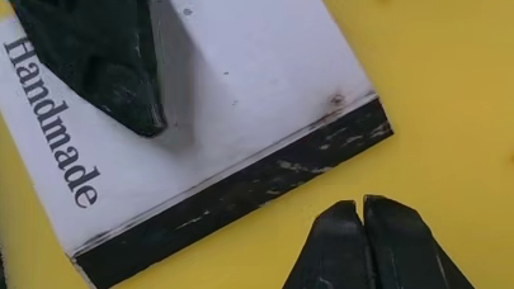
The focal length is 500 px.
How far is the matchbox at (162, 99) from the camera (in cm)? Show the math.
Real size ≈ 8.2 cm
Opposite edges: (26, 168), (330, 15)
Size in pixels = √((330 - 26)² + (168 - 15)²) = 340 px
Distance from the camera = focal length · real size / size in pixels = 500 · 8.2 / 340 = 12.1 cm
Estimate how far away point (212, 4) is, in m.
0.12
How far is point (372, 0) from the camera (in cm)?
14.7
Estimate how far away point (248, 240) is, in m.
0.12
